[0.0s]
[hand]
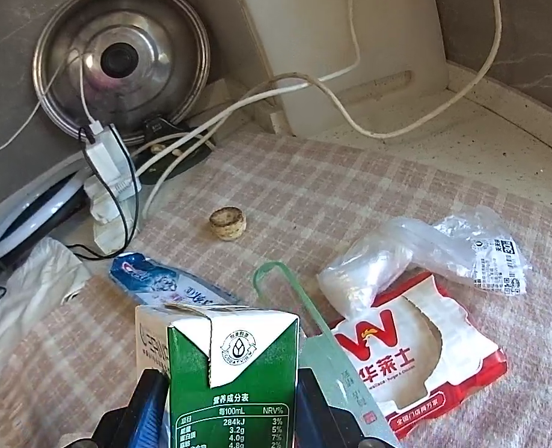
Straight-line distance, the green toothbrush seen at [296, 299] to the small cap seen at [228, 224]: 11 cm.
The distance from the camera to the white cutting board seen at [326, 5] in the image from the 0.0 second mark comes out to 39 cm.
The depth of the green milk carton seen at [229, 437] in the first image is 9 cm.
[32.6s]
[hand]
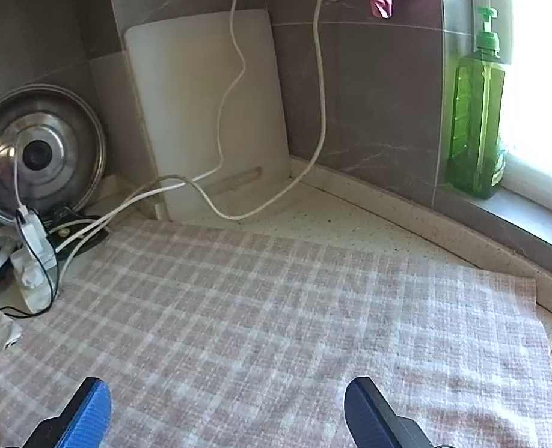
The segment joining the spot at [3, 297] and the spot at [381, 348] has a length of 58 cm.
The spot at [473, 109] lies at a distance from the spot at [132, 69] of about 51 cm.
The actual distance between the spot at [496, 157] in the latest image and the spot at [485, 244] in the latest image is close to 13 cm.
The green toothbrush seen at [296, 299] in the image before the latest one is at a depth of 29 cm.
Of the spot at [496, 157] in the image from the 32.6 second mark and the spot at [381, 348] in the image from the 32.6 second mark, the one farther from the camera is the spot at [496, 157] in the image from the 32.6 second mark.
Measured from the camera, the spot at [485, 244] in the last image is 47 cm away.
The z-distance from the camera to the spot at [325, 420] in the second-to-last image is 8 cm.
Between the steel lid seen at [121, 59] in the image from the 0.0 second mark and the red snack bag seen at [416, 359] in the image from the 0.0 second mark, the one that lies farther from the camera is the steel lid.
